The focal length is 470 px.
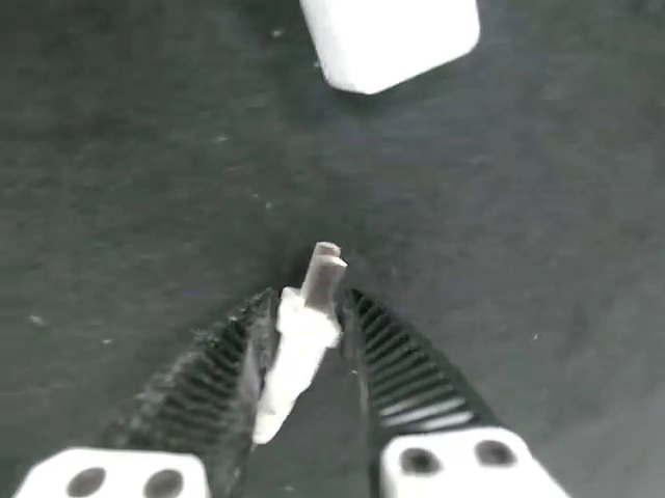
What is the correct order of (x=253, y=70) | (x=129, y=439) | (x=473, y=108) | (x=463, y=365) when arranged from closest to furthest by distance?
(x=129, y=439), (x=253, y=70), (x=473, y=108), (x=463, y=365)

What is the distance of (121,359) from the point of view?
0.384 feet

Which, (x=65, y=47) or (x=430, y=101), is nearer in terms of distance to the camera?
(x=65, y=47)

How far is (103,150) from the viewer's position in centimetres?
9.9

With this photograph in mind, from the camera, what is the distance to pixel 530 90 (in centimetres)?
13.3

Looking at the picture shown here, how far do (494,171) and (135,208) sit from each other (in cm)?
9.9

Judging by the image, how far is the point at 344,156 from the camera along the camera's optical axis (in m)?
0.119

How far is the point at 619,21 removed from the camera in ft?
0.443

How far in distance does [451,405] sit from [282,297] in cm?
5.1

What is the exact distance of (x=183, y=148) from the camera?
104 mm

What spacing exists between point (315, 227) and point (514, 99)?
2.62 inches

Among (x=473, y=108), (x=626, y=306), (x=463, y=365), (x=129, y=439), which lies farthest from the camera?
(x=626, y=306)

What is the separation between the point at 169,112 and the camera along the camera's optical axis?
3.96 inches

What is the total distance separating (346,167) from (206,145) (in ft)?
0.116

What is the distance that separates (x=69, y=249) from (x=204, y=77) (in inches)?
1.87

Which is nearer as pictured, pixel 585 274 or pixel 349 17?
pixel 349 17

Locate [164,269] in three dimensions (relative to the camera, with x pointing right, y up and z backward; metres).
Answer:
(-0.039, -0.006, -0.113)

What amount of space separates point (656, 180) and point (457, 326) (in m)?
0.090

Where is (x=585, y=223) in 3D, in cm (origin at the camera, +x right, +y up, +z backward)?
(8.9, 0.6, -16.3)

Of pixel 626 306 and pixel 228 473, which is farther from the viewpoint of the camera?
pixel 626 306

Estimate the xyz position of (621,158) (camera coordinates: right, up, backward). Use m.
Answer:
(0.098, 0.028, -0.158)

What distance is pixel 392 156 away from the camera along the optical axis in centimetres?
12.5

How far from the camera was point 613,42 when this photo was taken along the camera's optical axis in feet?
0.450
